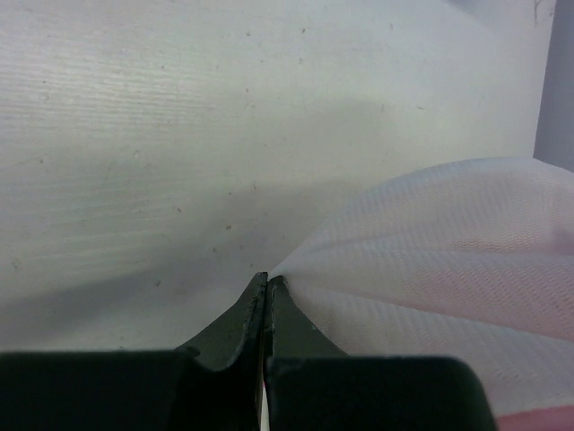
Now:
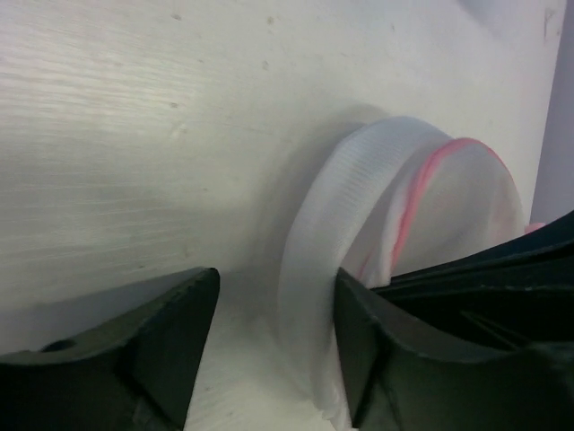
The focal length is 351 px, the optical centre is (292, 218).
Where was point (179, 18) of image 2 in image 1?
[250, 34]
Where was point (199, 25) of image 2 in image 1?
[261, 38]
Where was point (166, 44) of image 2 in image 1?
[243, 51]
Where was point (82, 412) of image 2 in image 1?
on the gripper
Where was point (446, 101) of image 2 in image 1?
[438, 80]
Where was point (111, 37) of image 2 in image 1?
[215, 49]
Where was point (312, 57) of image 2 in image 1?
[332, 53]
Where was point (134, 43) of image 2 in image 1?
[227, 52]
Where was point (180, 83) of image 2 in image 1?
[251, 76]
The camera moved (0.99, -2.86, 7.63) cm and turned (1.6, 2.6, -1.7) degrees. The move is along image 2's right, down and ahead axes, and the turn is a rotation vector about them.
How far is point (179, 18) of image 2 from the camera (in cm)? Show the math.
In image 1: (250, 34)
Lens distortion: small
Without the rotation = (250, 34) rotated by (-1.6, -2.6, 1.7) degrees = (240, 44)
Parallax in x = 240 - 179 = 61 px
Pixels from centre = 240 - 292 = -52 px
Depth = (focal length * move right - pixels from centre * move ahead) / parallax = (351 * 0.99 - (-52) * 7.63) / 61 = (347.49 - (-396.76)) / 61 = 744.25 / 61 = 12.2 cm
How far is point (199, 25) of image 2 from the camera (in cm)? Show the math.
In image 1: (261, 38)
Lens distortion: small
Without the rotation = (261, 38) rotated by (-1.6, -2.6, 1.7) degrees = (251, 48)
Parallax in x = 251 - 199 = 52 px
Pixels from centre = 251 - 292 = -41 px
Depth = (focal length * move right - pixels from centre * move ahead) / parallax = (351 * 0.99 - (-41) * 7.63) / 52 = (347.49 - (-312.83)) / 52 = 660.32 / 52 = 12.7 cm
